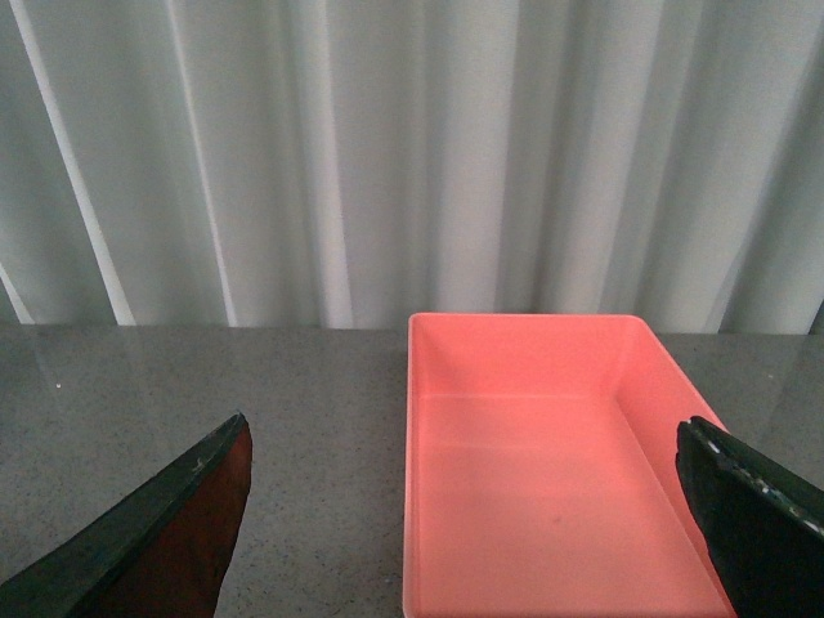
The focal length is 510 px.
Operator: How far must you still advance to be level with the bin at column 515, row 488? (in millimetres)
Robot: 248 millimetres
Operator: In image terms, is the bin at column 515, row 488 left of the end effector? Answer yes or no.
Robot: no
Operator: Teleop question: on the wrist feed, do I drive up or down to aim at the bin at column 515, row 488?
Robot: down
